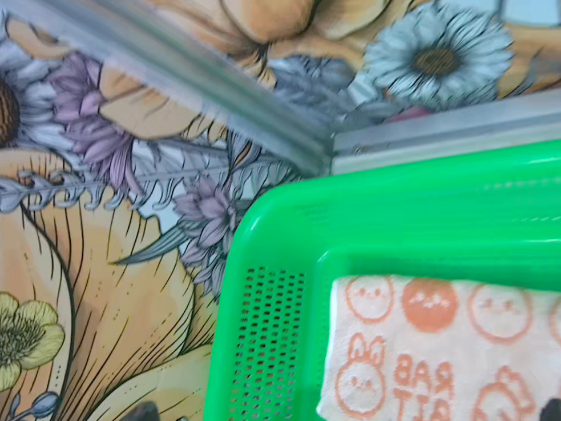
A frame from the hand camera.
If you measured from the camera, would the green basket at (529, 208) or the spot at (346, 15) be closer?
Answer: The green basket at (529, 208)
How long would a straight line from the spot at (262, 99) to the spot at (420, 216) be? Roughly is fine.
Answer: 0.21 m
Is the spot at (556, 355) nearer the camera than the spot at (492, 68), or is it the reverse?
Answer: The spot at (556, 355)
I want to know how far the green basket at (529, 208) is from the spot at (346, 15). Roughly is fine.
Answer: 0.19 m
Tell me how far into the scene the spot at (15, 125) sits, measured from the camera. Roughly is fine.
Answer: 0.30 m
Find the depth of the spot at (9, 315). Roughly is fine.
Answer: 0.29 m
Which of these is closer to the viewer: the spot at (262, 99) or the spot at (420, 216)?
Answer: The spot at (420, 216)
